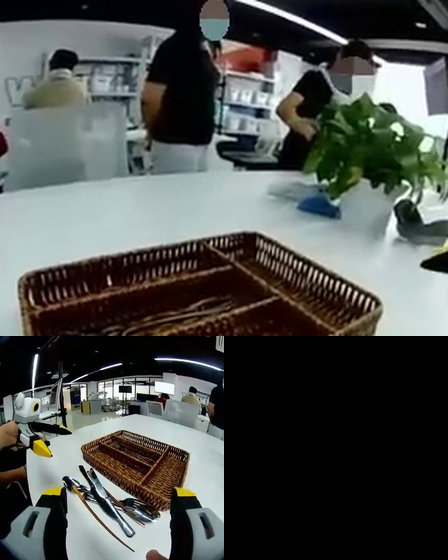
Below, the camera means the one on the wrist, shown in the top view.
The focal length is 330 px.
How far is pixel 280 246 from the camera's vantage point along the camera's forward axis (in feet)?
1.51

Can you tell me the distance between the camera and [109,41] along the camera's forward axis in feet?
14.12

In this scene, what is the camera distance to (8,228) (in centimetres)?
57.9

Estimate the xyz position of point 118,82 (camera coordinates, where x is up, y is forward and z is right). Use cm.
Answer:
(124.9, 438.7, -144.7)

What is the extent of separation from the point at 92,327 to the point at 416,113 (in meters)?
5.09

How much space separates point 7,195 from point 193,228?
23.64 inches

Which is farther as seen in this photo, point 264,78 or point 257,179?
point 264,78

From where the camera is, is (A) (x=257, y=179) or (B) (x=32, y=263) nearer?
(B) (x=32, y=263)

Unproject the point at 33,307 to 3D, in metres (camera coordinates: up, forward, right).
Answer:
(-0.147, 0.319, -0.228)

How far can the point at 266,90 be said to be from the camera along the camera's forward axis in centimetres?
573.4

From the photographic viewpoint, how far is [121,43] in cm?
438.6

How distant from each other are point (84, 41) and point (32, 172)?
381.8cm

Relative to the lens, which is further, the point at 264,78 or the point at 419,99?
the point at 264,78

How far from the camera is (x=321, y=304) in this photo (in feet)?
1.27

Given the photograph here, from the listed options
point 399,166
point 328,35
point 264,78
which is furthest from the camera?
point 264,78

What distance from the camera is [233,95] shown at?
214.76 inches

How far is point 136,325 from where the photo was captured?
0.31 metres

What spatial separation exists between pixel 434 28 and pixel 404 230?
15.244 feet

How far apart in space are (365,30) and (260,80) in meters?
1.98

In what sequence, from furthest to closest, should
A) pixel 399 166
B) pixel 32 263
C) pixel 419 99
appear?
pixel 419 99, pixel 399 166, pixel 32 263

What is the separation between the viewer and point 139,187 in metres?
0.95

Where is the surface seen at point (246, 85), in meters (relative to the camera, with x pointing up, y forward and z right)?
(1.413, 5.521, 0.348)

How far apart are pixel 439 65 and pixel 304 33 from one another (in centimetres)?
390.0
